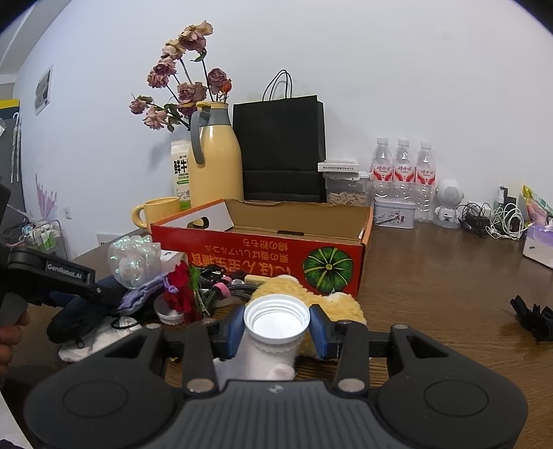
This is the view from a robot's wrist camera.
Q1. The surface at (376,131) is how far from the camera?
A1. That's 642 mm.

Q2. Is the surface at (300,211) farther from the camera than the surface at (143,351), or is it the other way around?
A2. The surface at (300,211), I'd say.

Q3. Estimate the distance from the camera to the surface at (214,308).
A3. Depth: 281 mm.

Q4. How far from the camera would you say the surface at (152,320) is?
A4. It's 251 mm away.

Q5. Give me the range from the camera to the surface at (380,209).
A5. Approximately 586 mm.

Q6. Need depth of the surface at (180,90) from the camera.
A6. 552 mm, roughly.

Q7. So how far is the surface at (180,90) from the surface at (300,211)?
A7. My estimate is 460 mm.

